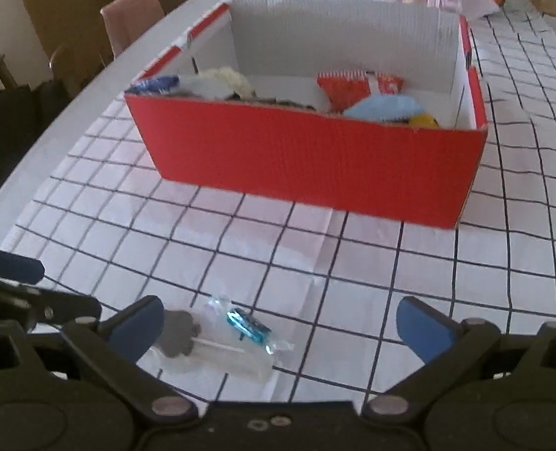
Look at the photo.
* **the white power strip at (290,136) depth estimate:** not found
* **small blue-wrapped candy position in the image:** (248,324)
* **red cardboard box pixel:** (313,154)
